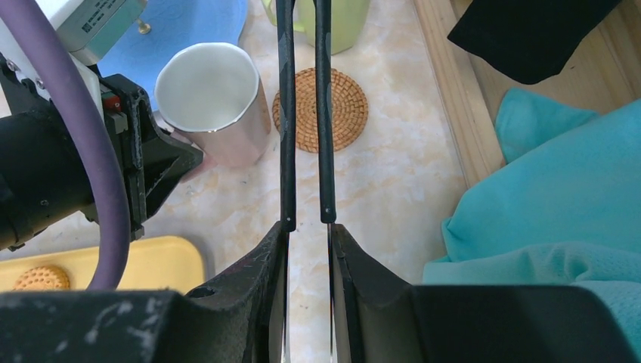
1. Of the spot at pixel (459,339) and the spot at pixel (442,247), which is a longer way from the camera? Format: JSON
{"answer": "spot at pixel (442,247)"}
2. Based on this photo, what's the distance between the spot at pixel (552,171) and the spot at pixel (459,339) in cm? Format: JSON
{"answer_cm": 25.1}
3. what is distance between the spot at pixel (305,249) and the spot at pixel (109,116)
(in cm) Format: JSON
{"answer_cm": 21.9}
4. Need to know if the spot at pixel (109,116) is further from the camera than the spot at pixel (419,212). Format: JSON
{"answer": false}
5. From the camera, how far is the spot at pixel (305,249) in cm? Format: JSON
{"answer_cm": 33.2}
